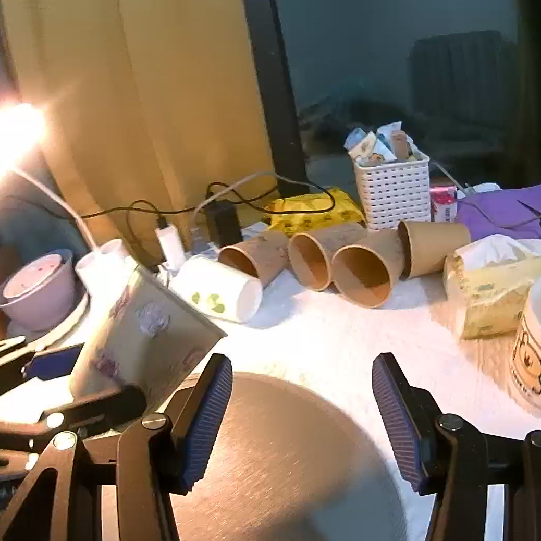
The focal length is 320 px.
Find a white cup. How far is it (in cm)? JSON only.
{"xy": [220, 290], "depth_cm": 33.9}
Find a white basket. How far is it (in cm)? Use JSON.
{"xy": [394, 192], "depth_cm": 41.3}
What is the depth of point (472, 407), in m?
0.217
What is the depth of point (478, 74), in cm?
61.4
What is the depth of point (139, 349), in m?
0.144
